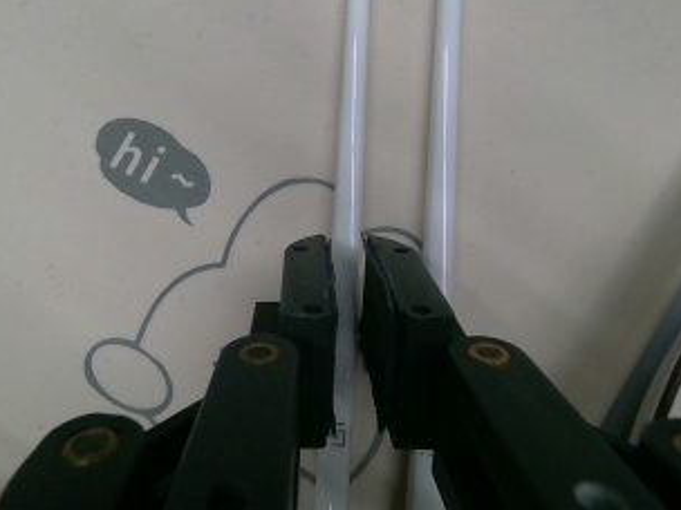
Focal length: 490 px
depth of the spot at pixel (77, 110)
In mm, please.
118
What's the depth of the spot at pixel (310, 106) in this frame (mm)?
122
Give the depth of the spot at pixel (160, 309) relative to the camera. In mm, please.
111
